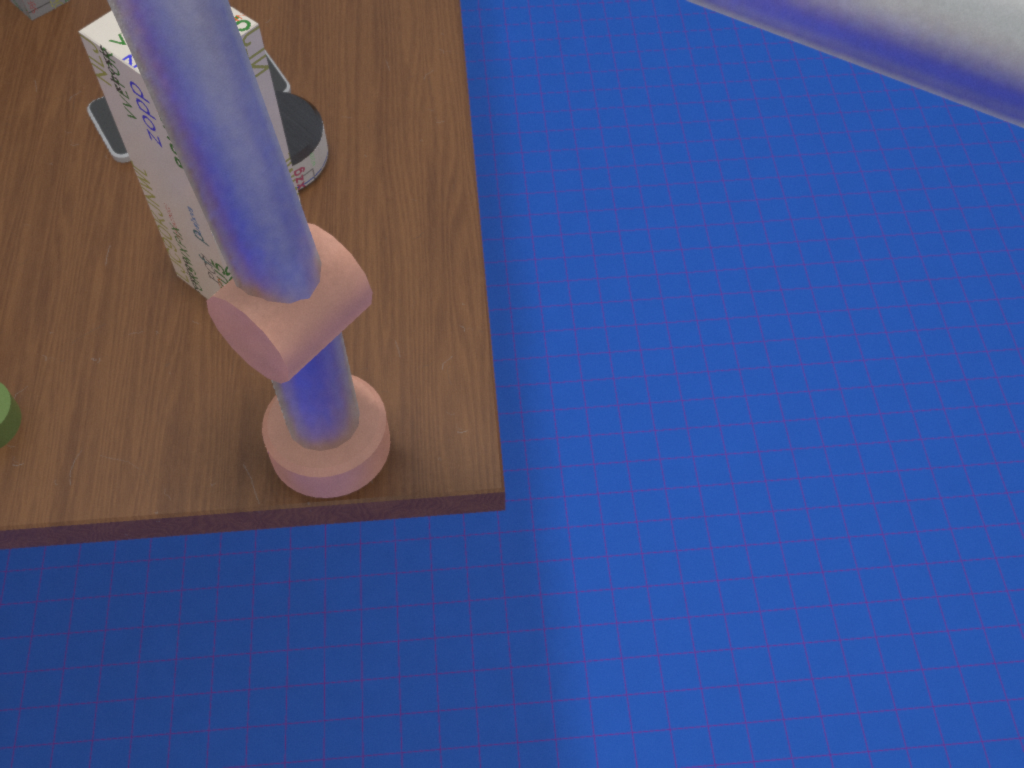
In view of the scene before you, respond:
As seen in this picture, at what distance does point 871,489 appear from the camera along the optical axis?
1.44 m

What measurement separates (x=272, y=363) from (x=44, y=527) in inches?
8.88

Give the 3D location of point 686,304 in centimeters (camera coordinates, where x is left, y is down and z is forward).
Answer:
(-25.1, -11.4, 160.7)

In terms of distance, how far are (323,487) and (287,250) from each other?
0.19 metres

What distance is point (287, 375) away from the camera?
574mm

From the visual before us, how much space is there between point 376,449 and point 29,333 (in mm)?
274

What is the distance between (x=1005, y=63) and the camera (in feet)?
0.94

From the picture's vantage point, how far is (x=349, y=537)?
4.621ft

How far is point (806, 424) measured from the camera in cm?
149.7

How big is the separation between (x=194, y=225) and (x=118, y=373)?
12.4 cm

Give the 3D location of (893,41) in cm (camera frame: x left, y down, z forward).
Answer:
(-10.1, -9.1, 29.6)

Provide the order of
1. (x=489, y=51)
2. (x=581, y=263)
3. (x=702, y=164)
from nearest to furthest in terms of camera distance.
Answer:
(x=581, y=263) → (x=702, y=164) → (x=489, y=51)

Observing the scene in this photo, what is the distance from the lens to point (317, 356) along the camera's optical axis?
0.60 m

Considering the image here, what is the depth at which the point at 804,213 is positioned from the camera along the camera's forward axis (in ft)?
5.58

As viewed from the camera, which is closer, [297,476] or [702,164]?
[297,476]

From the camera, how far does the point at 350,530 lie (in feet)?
4.64

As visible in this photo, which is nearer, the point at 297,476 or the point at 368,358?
the point at 297,476

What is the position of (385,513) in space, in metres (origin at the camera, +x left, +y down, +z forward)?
(0.081, 0.083, 0.715)

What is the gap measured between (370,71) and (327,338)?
1.318 feet

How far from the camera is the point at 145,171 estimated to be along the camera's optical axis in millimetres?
695

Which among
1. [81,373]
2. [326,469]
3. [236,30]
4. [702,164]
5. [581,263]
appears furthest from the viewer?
[702,164]

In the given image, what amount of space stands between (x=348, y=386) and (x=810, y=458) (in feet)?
3.15

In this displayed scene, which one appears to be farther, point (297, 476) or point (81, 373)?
point (81, 373)
